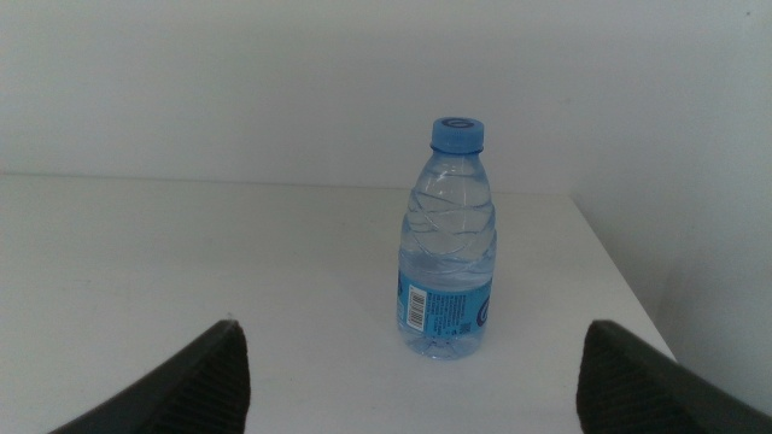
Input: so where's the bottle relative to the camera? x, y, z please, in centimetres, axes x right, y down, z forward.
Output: (4.5, 0.2, 34.4)
